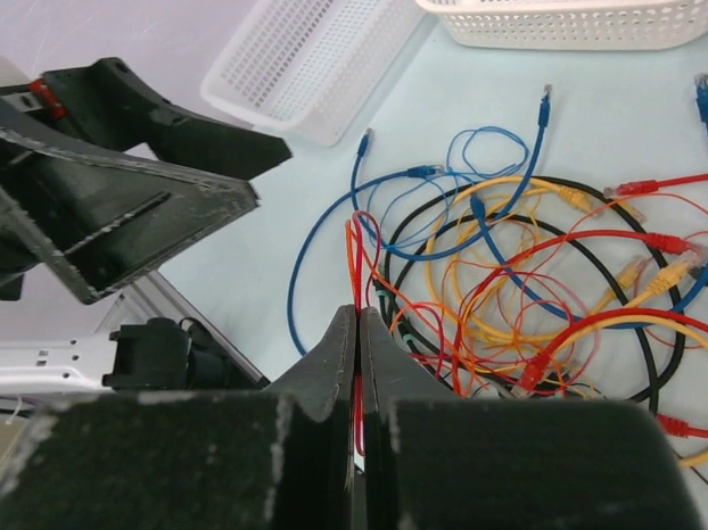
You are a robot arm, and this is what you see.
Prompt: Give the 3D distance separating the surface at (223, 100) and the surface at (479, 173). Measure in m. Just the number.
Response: 0.387

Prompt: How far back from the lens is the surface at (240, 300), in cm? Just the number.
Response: 62.2

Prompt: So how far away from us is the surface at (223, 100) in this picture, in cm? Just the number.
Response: 64.7

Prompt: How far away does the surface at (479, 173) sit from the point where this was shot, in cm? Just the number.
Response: 50.1

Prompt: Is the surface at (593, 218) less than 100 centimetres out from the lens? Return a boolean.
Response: true

